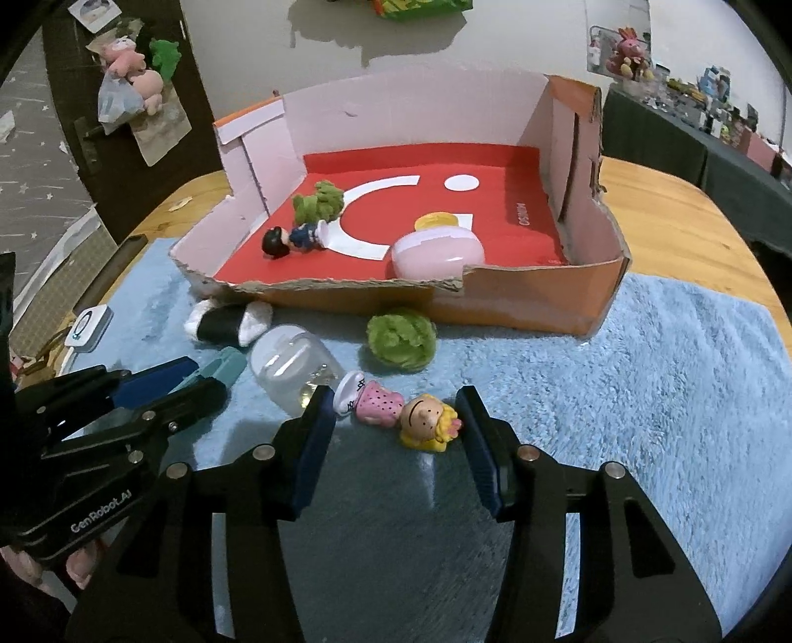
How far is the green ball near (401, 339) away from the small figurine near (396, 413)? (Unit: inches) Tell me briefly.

Looks like 1.2 inches.

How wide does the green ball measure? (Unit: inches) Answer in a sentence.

It's about 1.2 inches across.

